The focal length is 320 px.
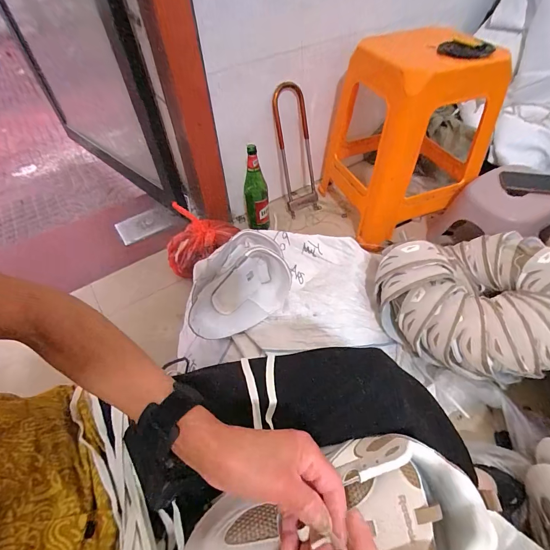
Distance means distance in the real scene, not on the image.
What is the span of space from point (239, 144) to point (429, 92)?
0.45m

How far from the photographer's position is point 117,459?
12.74 inches

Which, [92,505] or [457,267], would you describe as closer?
[92,505]

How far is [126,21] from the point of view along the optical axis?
649 mm

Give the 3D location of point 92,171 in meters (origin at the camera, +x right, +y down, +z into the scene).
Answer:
(-0.743, -0.423, 1.313)

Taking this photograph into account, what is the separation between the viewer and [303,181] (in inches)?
45.12

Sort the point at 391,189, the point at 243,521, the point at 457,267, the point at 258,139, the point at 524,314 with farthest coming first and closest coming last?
1. the point at 258,139
2. the point at 391,189
3. the point at 457,267
4. the point at 524,314
5. the point at 243,521

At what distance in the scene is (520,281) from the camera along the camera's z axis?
661 millimetres

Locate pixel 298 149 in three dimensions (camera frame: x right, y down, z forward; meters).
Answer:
(0.076, -0.404, 1.037)

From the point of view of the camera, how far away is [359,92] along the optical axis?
32.89 inches

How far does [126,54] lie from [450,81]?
2.334 feet

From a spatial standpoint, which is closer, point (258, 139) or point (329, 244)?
point (329, 244)

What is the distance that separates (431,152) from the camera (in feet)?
3.15

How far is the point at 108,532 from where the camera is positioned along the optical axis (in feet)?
0.92

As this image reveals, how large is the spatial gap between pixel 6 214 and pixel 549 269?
1.62 m

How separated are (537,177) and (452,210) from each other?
0.20 meters

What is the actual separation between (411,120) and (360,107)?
0.633ft

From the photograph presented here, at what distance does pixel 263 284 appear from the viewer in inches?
29.30

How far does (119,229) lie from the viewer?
3.332 ft

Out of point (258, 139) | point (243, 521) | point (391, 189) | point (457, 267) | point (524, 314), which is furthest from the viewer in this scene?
point (258, 139)

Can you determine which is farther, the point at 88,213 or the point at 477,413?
the point at 88,213

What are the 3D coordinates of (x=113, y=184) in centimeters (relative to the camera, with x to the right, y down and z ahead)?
(-62.0, -34.8, 123.6)

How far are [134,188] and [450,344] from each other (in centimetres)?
110.4
